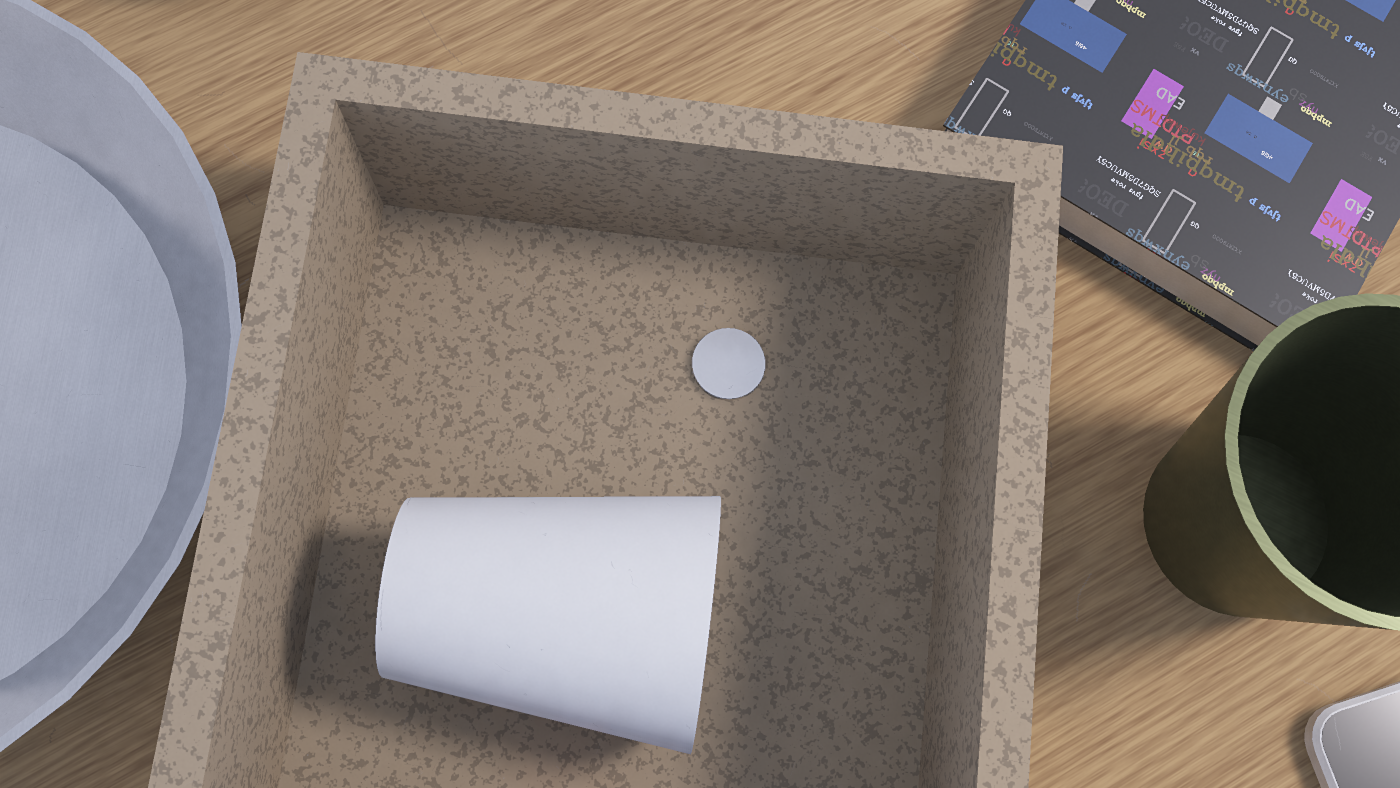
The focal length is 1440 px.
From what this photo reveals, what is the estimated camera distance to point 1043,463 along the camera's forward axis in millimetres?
352

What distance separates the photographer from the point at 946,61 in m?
0.461

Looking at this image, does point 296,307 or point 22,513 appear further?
point 22,513

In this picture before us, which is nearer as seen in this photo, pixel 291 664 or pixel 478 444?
pixel 291 664

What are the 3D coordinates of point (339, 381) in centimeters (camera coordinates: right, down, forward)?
(-10.3, -0.4, 40.9)

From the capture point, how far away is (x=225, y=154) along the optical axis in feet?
1.455

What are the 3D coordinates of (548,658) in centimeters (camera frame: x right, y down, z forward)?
(-3.7, 6.4, 35.0)

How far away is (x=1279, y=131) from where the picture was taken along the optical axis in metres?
0.435

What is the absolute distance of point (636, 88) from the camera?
17.90 inches

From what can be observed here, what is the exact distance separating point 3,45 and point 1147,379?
0.352 metres

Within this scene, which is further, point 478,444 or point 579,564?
point 478,444

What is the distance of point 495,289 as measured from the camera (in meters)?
0.433

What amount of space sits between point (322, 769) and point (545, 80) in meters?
0.218

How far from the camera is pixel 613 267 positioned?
1.432 feet

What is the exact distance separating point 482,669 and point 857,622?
0.115m

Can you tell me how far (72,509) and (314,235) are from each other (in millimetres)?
119

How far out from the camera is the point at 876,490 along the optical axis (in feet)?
1.386
